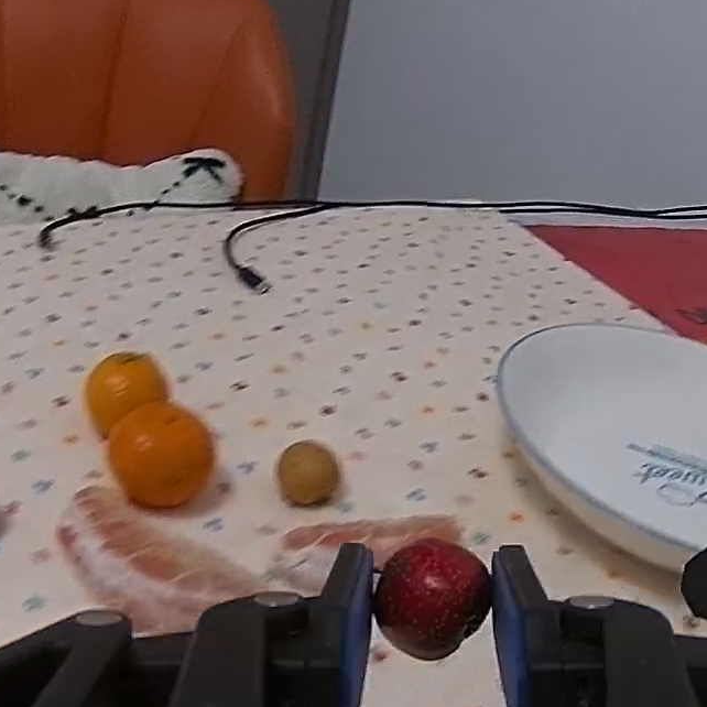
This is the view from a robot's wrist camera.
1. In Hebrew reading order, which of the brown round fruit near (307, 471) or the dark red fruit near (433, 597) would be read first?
the dark red fruit
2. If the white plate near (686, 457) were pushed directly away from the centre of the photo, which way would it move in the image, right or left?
right
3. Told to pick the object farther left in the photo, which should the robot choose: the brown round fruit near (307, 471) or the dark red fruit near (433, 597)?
the brown round fruit
